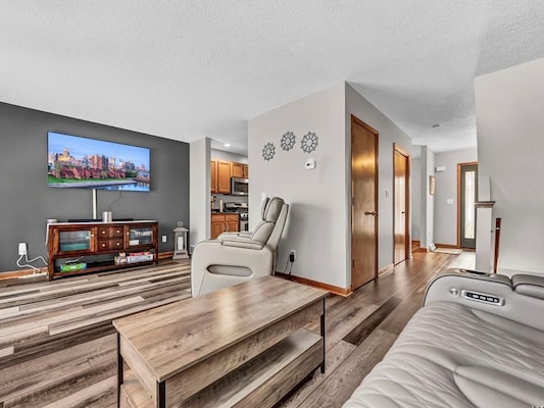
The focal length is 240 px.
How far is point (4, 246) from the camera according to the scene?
313cm

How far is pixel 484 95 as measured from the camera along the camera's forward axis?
258 centimetres

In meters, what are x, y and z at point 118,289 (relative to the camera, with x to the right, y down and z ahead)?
(-1.80, 1.00, 2.79)

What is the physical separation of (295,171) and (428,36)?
1746 mm

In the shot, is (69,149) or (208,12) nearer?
(208,12)

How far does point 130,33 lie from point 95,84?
3.80 feet

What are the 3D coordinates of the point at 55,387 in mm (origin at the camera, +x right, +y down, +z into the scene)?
(-1153, 976, 1251)

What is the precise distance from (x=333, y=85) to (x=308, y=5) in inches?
46.3

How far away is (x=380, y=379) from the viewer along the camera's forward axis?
0.69 metres

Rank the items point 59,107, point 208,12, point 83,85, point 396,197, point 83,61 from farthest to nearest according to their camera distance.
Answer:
point 396,197
point 59,107
point 83,85
point 83,61
point 208,12

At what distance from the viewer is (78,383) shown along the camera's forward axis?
1.28 meters

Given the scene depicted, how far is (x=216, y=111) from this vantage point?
348cm

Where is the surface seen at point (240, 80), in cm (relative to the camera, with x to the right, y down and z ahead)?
(-34, -134, 263)

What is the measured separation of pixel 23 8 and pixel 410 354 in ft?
9.77

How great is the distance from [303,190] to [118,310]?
2302 millimetres

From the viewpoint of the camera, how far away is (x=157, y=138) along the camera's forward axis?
463 cm

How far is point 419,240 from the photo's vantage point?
18.5 feet

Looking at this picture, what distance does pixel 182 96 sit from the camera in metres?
3.01

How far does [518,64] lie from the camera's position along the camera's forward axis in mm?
2382

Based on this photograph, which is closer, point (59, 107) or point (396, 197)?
point (59, 107)

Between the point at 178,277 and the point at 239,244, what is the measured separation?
151 centimetres

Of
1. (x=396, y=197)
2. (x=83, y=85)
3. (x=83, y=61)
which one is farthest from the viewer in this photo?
(x=396, y=197)
